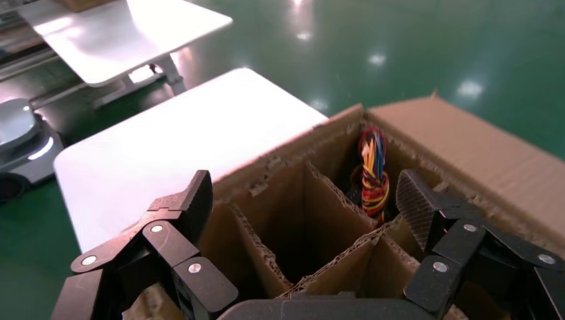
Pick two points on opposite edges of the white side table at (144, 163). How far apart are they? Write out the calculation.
Real span: about 60.2 cm
Edge pixels: (66, 205), (282, 89)
Apparent span = sqrt((282 - 66)^2 + (205 - 89)^2) = 245 px
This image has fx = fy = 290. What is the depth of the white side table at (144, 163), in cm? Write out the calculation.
Depth = focal length * real span / apparent span = 290 * 60.2 / 245 = 71.3 cm
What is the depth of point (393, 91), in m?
1.79
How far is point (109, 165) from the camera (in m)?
0.69
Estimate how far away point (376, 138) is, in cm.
24.5
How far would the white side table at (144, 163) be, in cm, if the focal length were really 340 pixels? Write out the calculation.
Depth = focal length * real span / apparent span = 340 * 60.2 / 245 = 83.5 cm
